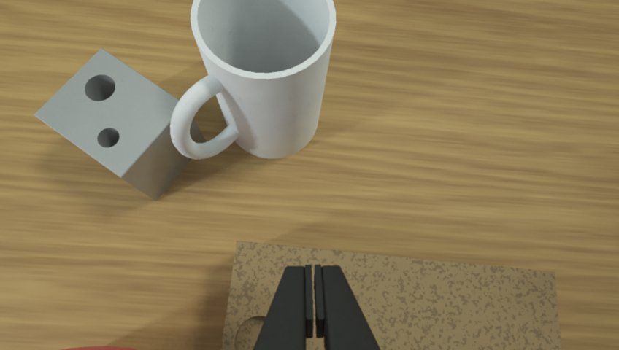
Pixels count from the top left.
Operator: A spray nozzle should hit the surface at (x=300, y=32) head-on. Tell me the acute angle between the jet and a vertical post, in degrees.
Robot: 90
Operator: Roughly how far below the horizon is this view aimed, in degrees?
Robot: 73
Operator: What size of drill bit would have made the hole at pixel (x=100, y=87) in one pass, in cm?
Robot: 1.8
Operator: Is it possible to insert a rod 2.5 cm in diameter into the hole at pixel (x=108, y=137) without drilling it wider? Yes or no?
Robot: no
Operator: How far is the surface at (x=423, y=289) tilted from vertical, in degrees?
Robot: 90
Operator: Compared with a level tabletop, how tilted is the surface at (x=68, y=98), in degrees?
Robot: 0
